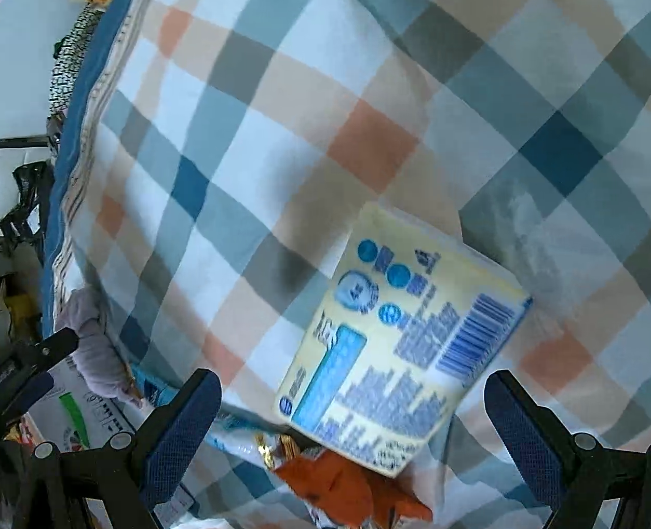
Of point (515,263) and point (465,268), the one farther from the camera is point (515,263).
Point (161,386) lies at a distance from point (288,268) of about 150 mm.
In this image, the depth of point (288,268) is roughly 143 mm.
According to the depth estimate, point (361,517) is 104 mm from the camera.
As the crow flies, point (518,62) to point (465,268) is 95 mm.
